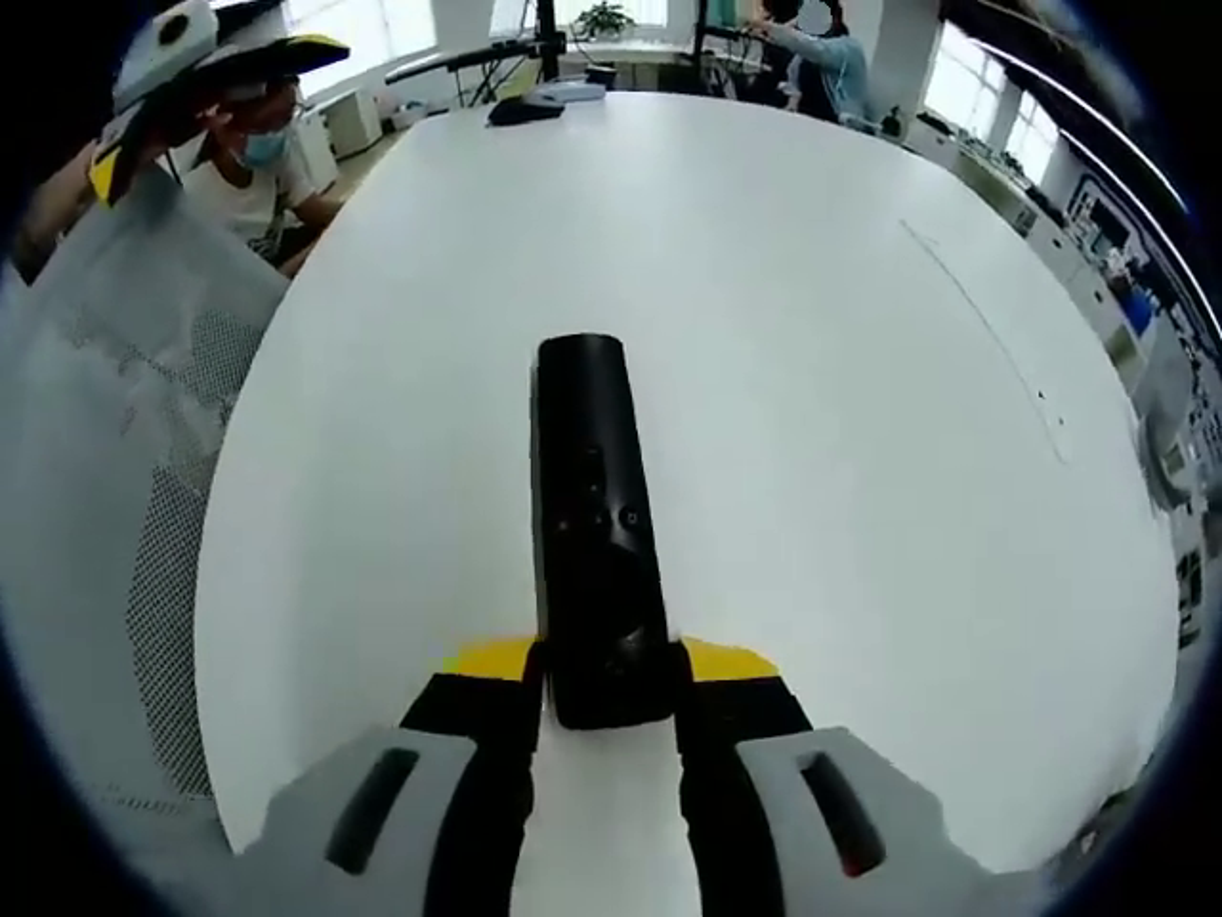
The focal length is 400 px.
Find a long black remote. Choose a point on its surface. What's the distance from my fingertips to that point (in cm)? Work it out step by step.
Where the fingertips would meet: at (642, 623), depth ≈ 12.8 cm
Long black remote: at (604, 619), depth ≈ 11.8 cm
Forward = object depth - fingertip depth = 11.8 - 12.8 = -1.0 cm
Right of the fingertips ≈ -1.3 cm
Down from the fingertips ≈ -0.6 cm
Total distance = sqrt(forward^2 + right^2 + down^2) = sqrt((-1.0)^2 + (-1.3)^2 + (-0.6)^2) = 1.7 cm
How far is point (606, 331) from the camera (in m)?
0.19
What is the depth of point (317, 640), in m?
0.12
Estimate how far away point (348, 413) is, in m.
0.17
